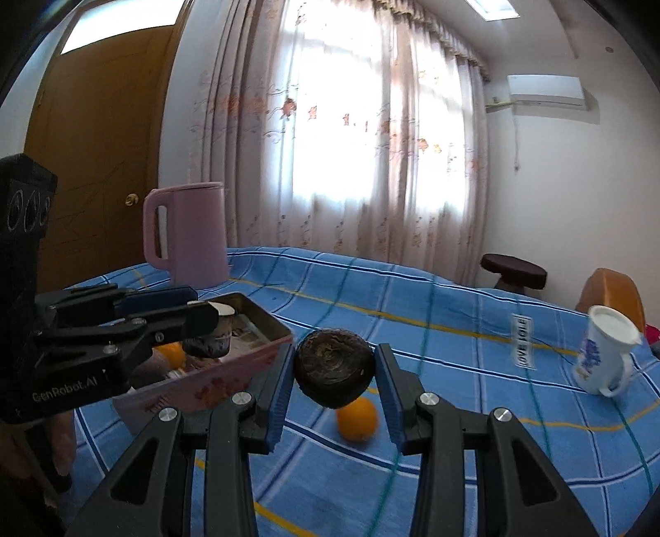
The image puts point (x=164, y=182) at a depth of 0.9 m.
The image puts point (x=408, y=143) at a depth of 1.4 m.
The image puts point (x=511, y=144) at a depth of 1.7 m.
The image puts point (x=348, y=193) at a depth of 1.3 m.
